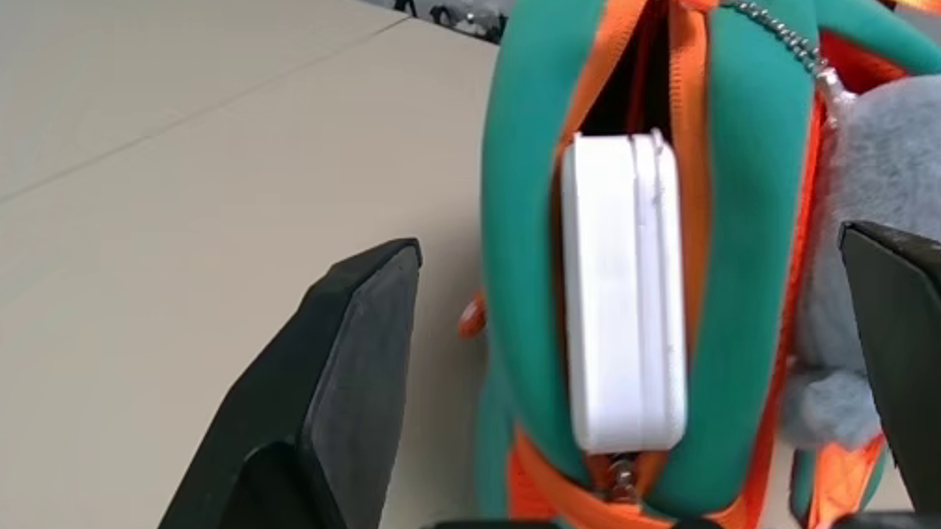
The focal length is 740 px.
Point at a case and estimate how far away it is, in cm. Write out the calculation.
Position in the image: (625, 293)
Edges: (617, 136), (630, 452)
Apparent size = sqrt((630 - 617)**2 + (452 - 136)**2) = 316 px
Physical size ~ 8.3 cm
Distance from the camera = focal length * physical size / apparent size = 740 * 8.3 / 316 = 19.4 cm
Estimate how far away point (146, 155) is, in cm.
46.8
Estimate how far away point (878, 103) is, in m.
0.189
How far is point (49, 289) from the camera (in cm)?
35.6
